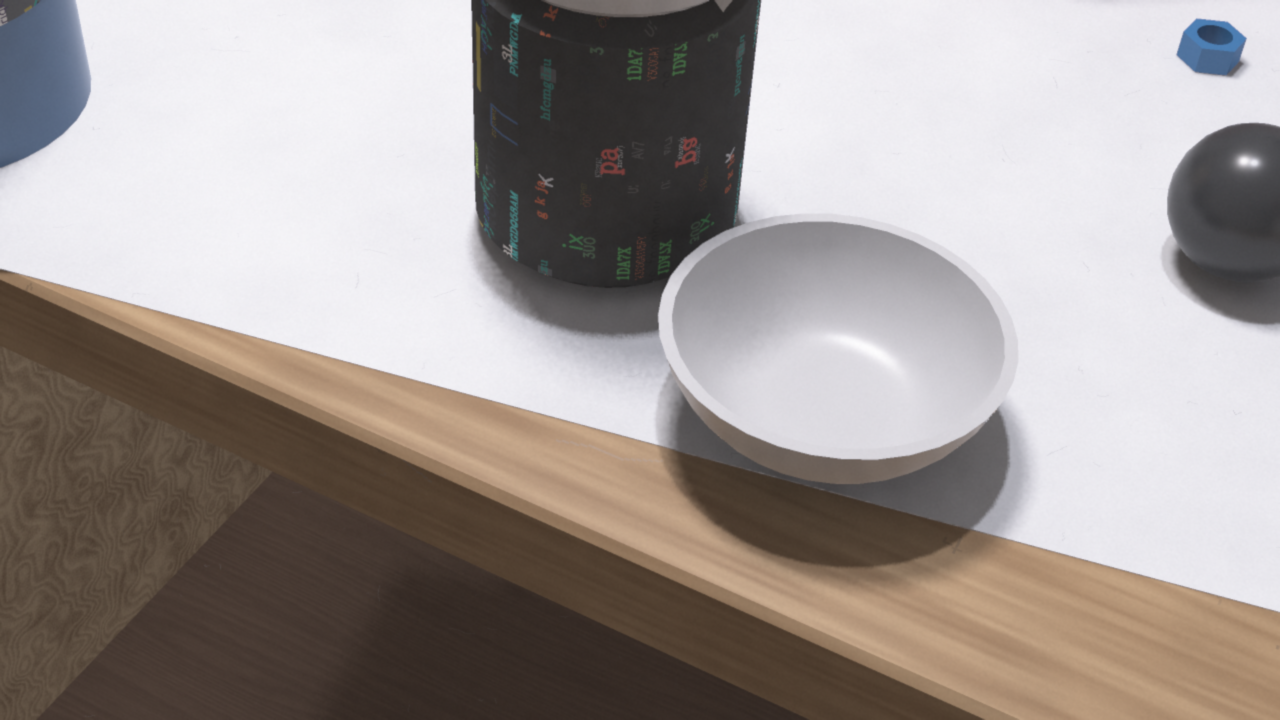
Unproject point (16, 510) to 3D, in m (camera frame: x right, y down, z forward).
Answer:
(-0.422, 0.102, 1.209)

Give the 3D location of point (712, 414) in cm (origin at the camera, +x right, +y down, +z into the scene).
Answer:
(1.5, 1.1, 37.5)

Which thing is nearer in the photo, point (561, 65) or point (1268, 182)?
point (561, 65)

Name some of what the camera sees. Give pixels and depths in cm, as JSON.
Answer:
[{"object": "nut", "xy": [1211, 46], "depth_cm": 51.8}]

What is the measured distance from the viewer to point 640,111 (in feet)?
1.31

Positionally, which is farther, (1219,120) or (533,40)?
(1219,120)

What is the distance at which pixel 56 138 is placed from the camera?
47.4 centimetres

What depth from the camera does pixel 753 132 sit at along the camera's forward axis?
1.611 ft

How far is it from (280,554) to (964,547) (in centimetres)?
112.9

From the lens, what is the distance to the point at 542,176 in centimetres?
41.5

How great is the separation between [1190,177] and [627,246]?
14.0 cm

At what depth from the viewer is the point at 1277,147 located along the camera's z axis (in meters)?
0.43

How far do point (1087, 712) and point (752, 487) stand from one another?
0.284 ft

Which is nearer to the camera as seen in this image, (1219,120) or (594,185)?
(594,185)

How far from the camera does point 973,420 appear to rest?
376 mm

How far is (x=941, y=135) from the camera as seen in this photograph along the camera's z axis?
1.622ft

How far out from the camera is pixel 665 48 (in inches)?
15.27

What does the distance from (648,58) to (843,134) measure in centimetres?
11.7
